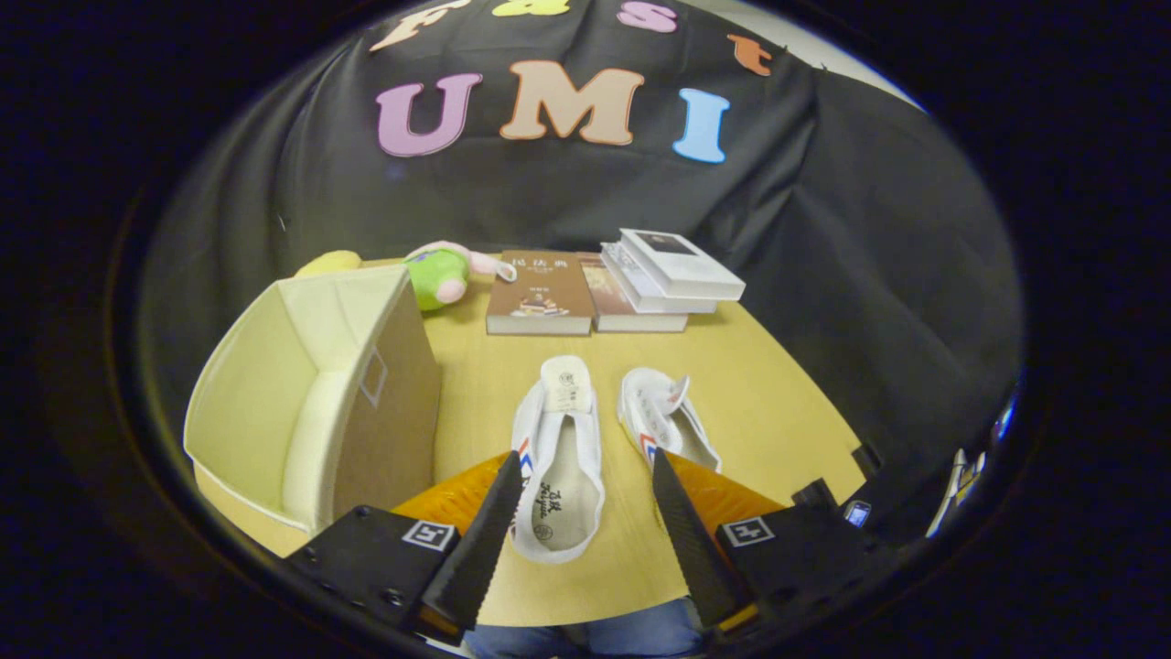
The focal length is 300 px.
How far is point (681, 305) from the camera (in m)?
0.519
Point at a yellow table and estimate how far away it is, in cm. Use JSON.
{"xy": [760, 402], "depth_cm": 40.4}
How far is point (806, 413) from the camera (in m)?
0.384
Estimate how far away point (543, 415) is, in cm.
28.0
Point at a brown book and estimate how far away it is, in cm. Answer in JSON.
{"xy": [539, 294], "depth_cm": 51.0}
